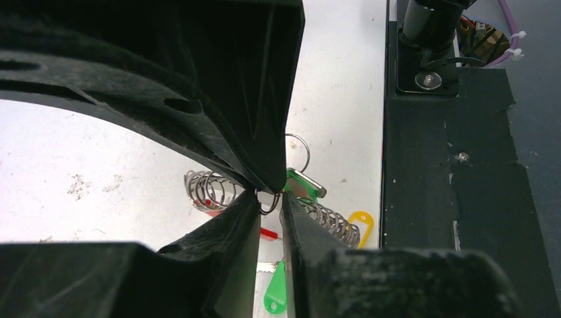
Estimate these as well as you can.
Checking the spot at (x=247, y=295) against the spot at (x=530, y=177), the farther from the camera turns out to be the spot at (x=530, y=177).
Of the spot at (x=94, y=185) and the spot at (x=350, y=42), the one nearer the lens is the spot at (x=94, y=185).
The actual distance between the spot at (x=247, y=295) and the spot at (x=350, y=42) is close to 0.396m.
